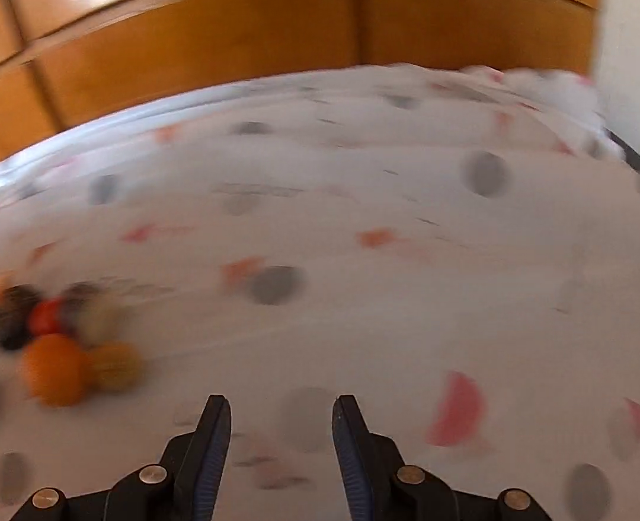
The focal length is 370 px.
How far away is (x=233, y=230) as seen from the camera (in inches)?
8.90

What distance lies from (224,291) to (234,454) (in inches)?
3.51

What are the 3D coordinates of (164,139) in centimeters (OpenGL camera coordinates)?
(-12.6, 10.5, -27.3)

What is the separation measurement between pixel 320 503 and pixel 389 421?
0.143 feet

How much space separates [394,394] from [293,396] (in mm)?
44

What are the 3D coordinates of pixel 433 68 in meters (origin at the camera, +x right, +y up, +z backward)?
(0.140, 0.232, -0.380)

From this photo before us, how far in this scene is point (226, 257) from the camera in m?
0.209

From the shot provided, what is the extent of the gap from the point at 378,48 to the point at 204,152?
0.238m

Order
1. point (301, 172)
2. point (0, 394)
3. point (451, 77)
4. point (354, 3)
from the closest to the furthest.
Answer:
1. point (0, 394)
2. point (301, 172)
3. point (354, 3)
4. point (451, 77)

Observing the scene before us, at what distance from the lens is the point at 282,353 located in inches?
6.37

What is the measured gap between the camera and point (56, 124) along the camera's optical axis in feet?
1.122

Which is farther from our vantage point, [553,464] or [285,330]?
[285,330]

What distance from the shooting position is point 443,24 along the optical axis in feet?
1.120

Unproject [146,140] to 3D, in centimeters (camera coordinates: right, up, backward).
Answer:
(-14.3, 10.6, -27.3)

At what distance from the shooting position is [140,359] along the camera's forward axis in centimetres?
15.1

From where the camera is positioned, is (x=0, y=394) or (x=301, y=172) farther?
(x=301, y=172)

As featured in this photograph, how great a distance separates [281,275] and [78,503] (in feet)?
0.502

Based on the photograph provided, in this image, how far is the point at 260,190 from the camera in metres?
0.254

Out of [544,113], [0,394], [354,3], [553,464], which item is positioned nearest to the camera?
[553,464]

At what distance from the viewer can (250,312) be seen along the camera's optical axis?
0.179 metres

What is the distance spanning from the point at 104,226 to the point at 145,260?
6.7 cm

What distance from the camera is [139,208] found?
0.253 meters

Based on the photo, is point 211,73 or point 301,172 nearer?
point 301,172
